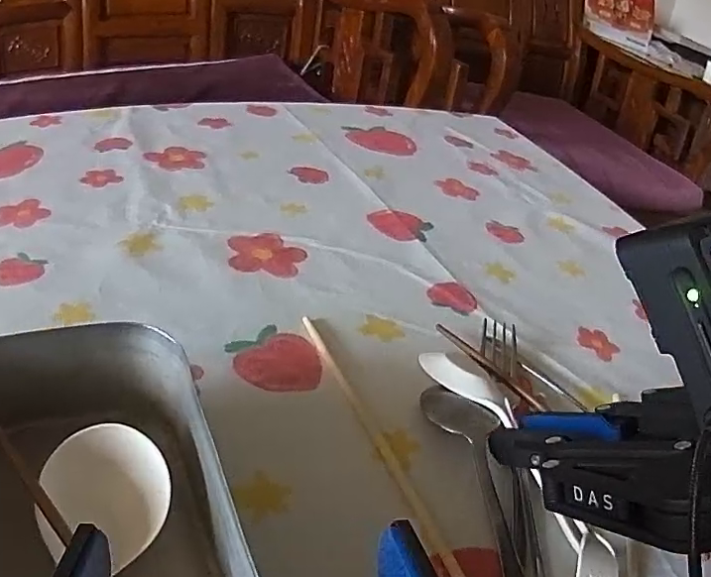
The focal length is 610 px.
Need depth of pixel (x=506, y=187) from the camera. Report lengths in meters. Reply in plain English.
I'd say 0.609 m.
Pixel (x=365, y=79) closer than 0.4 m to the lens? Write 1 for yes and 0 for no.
0
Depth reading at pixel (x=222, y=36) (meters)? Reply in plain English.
Looks like 1.205 m.
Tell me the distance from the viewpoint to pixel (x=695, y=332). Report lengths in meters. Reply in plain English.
It's roughly 0.172 m from the lens.
